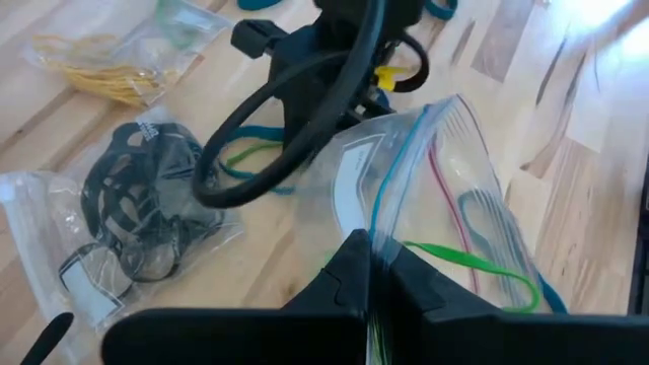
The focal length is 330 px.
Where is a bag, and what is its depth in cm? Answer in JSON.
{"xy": [123, 46], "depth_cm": 35.3}
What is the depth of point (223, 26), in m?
0.38
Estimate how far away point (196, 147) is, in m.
0.28
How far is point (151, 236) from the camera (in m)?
0.24
